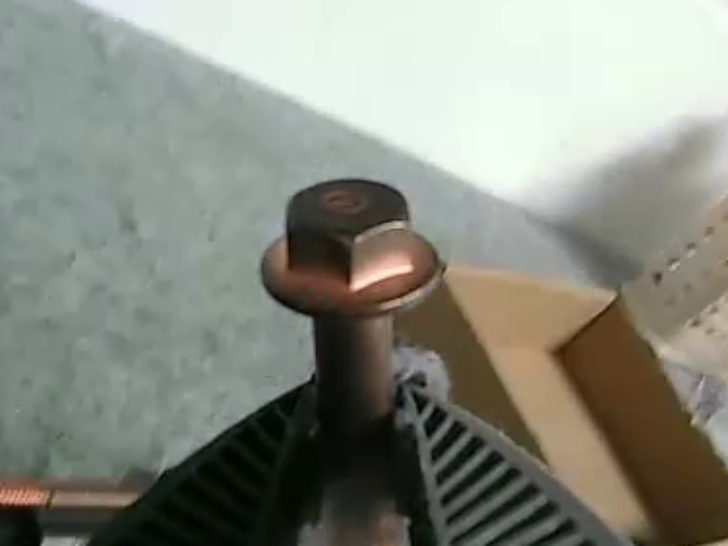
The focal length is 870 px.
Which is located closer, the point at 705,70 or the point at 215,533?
the point at 215,533

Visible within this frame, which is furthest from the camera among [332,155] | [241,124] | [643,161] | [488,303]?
[643,161]

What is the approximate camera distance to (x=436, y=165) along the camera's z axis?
59.5cm

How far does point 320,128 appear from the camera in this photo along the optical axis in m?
0.52

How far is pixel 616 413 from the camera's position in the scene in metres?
0.47

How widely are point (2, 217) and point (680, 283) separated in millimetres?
468

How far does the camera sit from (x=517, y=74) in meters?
0.56

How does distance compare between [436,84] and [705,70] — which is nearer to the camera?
[436,84]

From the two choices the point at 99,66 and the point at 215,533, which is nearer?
the point at 215,533

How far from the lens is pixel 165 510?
10.5 centimetres

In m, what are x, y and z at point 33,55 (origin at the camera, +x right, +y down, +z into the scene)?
(-0.146, -0.096, 0.392)

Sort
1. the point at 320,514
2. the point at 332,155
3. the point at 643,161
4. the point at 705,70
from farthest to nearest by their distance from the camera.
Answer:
the point at 643,161 → the point at 705,70 → the point at 332,155 → the point at 320,514

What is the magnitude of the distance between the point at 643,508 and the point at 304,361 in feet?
0.68

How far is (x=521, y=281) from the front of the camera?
41.1 centimetres

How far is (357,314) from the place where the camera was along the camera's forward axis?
0.11 m

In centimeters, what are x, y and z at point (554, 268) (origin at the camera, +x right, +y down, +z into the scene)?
(13.4, -0.3, 61.2)

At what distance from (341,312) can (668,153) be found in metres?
0.59

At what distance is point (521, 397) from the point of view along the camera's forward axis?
44.8 cm

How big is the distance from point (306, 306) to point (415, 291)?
0.01 meters

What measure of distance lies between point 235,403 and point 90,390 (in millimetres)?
56

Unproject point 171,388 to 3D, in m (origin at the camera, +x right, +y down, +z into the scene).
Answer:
(-0.067, 0.040, 0.305)

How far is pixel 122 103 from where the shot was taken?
410 millimetres

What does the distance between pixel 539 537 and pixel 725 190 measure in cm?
66.0
